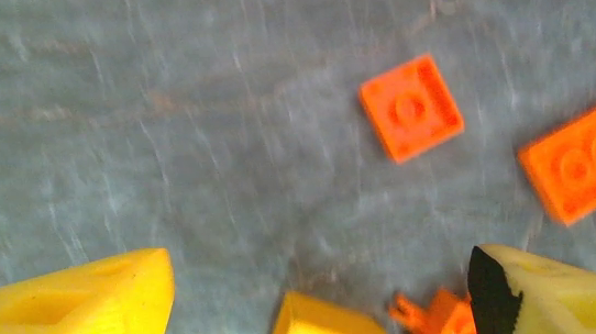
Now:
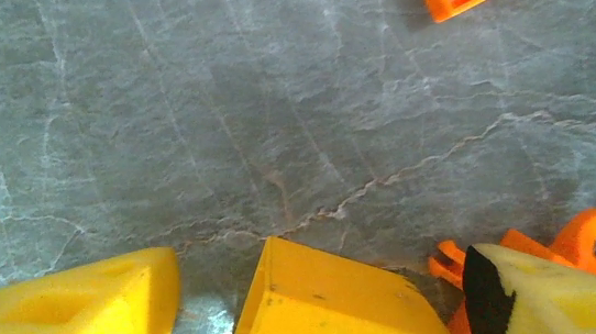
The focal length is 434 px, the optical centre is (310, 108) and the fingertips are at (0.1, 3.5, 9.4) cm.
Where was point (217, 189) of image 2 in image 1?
[257, 261]
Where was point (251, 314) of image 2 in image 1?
out of view
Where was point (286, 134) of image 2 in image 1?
[300, 226]
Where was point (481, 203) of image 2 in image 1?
[421, 271]
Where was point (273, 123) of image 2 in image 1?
[292, 219]
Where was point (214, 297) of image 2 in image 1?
[253, 333]
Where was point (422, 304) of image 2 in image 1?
out of view
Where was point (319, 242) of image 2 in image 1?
[320, 296]
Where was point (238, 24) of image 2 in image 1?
[272, 159]
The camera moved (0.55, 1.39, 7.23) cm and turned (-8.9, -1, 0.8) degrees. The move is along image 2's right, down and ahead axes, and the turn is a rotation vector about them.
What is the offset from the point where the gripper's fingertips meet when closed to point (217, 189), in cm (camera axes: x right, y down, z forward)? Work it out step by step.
Same point in image 1: (257, 261)
Lens distortion: small
Without the rotation = (257, 261) rotated by (8.9, 1, -0.8) degrees = (268, 189)
Parallax in x = 268 - 217 = 51 px
Pixels from centre = 268 - 310 = -42 px
Depth = (focal length * move right - pixels from centre * move ahead) / parallax = (434 * 0.55 - (-42) * 7.23) / 51 = (238.7 - (-303.66)) / 51 = 542.36 / 51 = 10.6 cm
Right of the camera = (x - centre x) * depth / focal length = (217 - 310) * 10.6 / 434 = -2.3 cm
Down from the camera = (y - centre y) * depth / focal length = (189 - 108) * 10.6 / 434 = 2.0 cm
Offset = (right, down, depth) - fingertips = (-2.3, 2.0, 10.6) - (0.1, 3.5, 9.4) = (-2.4, -1.5, 1.2) cm
Between the fingers? no
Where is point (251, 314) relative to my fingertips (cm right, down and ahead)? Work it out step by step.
Same point in image 1: out of view, so can't triangulate
Estimated depth: about 7.9 cm
Right of the camera = (x - centre x) * depth / focal length = (251 - 310) * 7.9 / 434 = -1.1 cm
Down from the camera = (y - centre y) * depth / focal length = (314 - 108) * 7.9 / 434 = 3.7 cm
Offset = (right, down, depth) - fingertips = (-1.1, 3.7, 7.9) - (0.1, 3.5, 9.4) = (-1.2, 0.2, -1.5) cm
Between the fingers? yes
